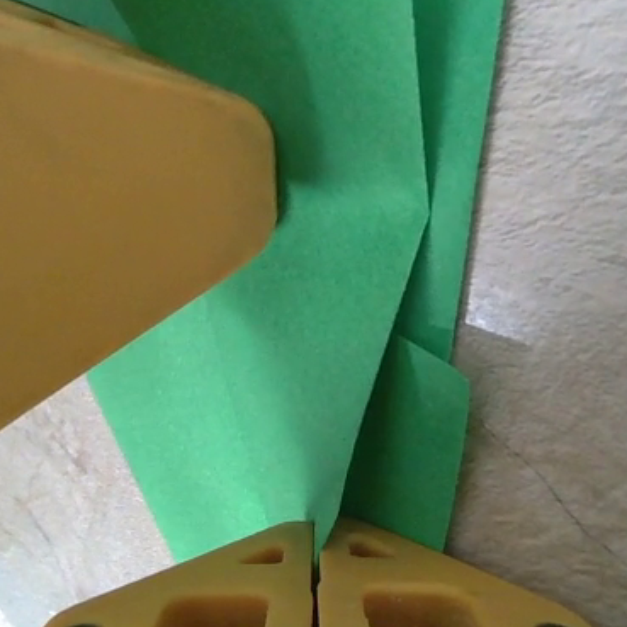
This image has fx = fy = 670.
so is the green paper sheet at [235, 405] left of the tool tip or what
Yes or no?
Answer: Yes
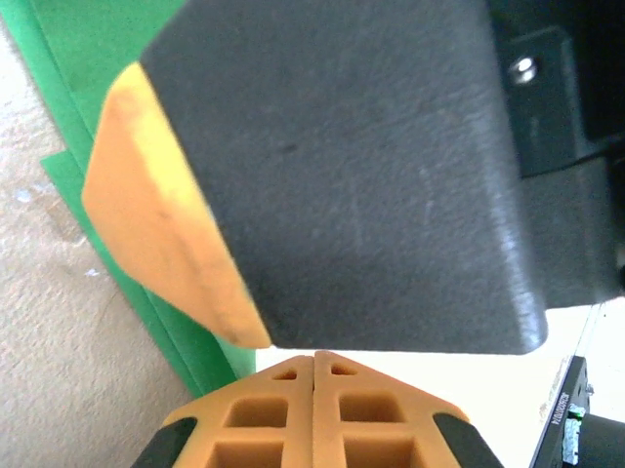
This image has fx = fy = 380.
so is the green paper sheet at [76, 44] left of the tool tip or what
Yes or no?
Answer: Yes
